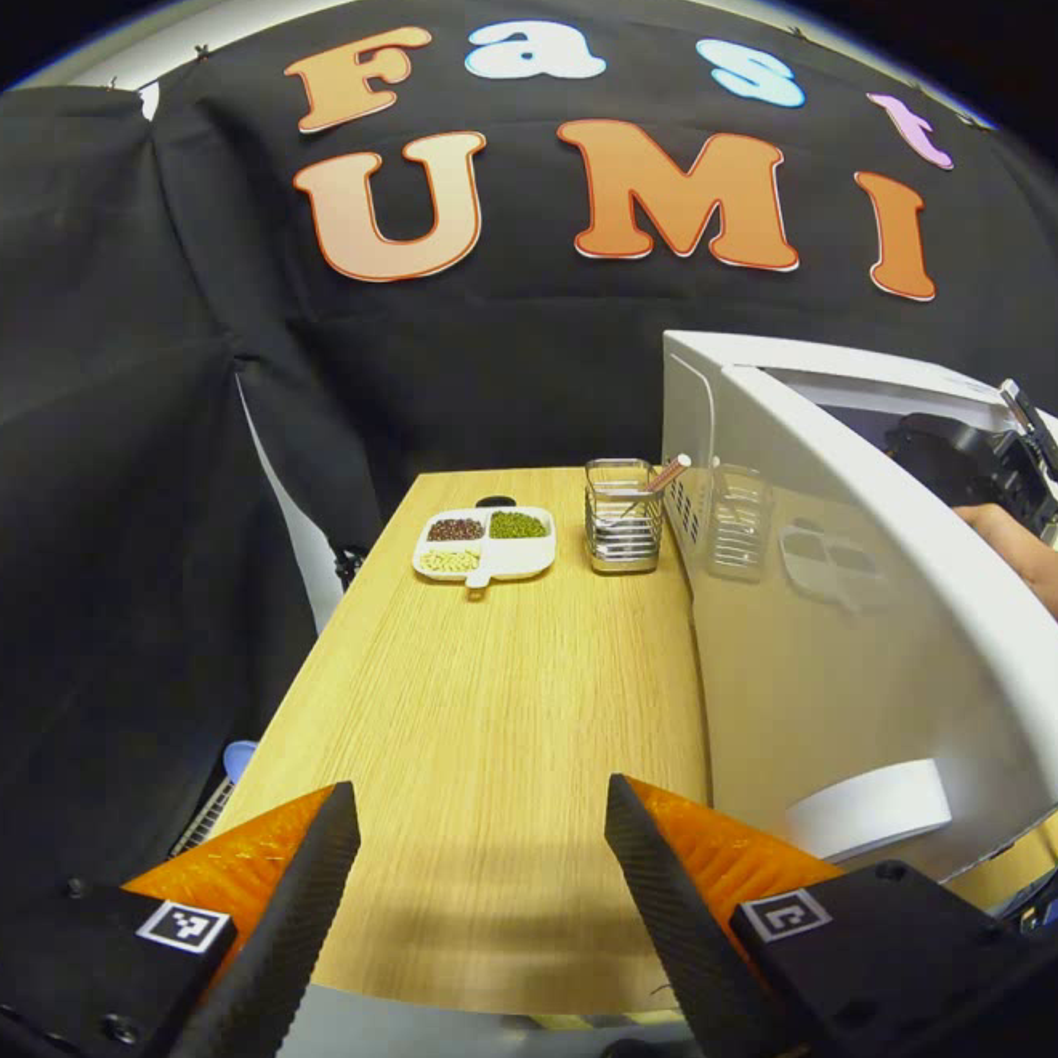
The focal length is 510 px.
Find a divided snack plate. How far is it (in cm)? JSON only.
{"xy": [510, 555], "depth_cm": 57.0}
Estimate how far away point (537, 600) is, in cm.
50.9
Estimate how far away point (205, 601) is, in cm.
81.5
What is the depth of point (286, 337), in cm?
82.6
